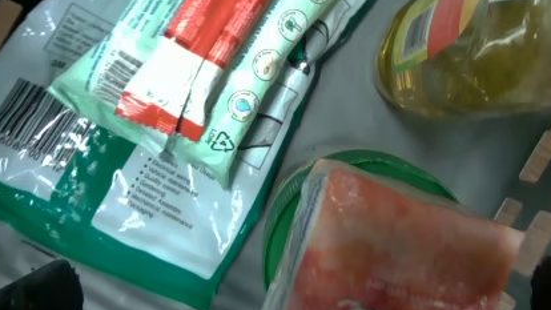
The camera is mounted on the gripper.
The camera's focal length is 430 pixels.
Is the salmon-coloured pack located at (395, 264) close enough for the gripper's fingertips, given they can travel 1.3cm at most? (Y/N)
N.
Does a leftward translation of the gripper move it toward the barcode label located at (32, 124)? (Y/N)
Y.
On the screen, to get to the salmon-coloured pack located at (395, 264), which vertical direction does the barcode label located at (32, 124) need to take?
Down.
